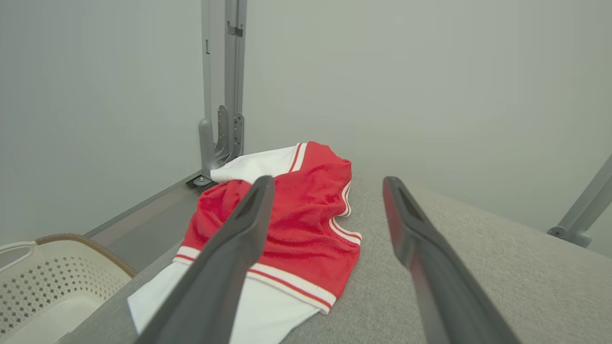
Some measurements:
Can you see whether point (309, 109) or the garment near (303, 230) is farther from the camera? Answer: point (309, 109)
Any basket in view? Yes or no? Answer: yes
